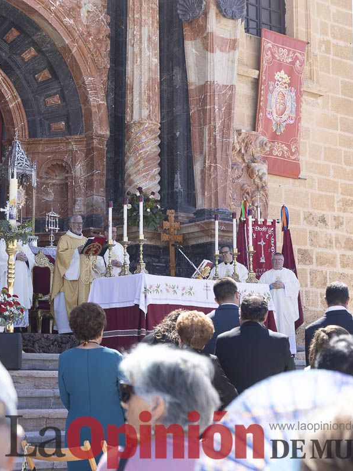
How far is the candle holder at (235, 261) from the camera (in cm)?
1000.8
